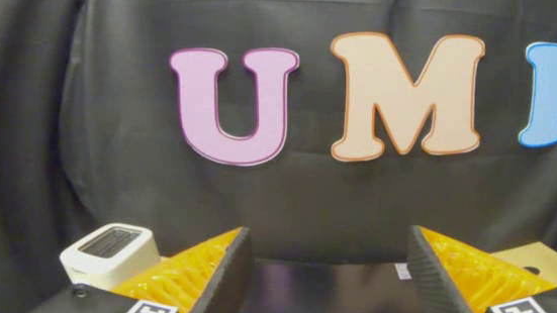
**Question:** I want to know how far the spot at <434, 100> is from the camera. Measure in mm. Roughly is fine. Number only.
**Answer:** 650

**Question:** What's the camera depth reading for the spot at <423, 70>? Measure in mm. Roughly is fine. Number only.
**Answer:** 637

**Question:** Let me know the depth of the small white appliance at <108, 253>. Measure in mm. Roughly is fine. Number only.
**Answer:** 557

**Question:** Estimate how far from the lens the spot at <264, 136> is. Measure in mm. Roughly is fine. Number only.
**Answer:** 728

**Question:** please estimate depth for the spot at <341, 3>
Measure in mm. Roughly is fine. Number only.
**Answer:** 624

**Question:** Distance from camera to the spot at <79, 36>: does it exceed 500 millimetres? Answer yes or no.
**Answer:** Yes.

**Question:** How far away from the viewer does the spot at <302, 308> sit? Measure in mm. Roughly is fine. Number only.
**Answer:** 575

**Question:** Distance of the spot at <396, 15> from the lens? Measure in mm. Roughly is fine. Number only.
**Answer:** 614

